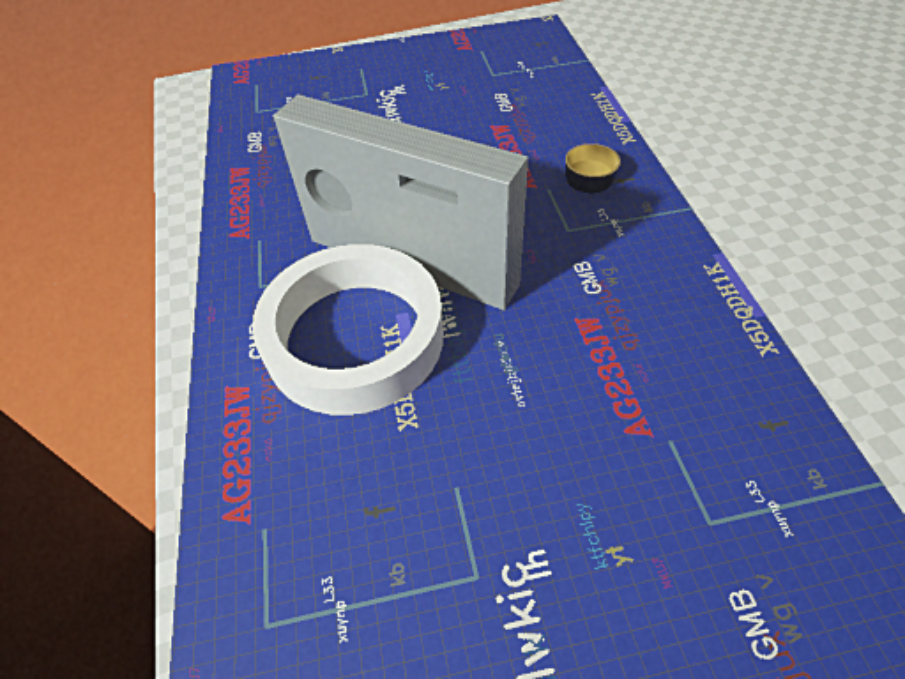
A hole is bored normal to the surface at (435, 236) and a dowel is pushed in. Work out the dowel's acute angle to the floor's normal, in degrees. 90
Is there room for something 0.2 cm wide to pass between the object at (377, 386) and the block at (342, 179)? yes
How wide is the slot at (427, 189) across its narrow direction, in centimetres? 0.8
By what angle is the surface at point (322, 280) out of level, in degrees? 90
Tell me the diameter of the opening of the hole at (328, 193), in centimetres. 3.2
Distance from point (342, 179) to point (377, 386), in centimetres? 11.7
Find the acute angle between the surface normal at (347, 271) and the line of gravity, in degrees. 90
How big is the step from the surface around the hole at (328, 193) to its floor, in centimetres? 0.6
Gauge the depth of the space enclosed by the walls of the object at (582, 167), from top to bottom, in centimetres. 1.1
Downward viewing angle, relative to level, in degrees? 53
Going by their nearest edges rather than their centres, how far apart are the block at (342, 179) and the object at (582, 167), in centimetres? 9.3
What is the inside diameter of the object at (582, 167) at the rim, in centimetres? 3.3
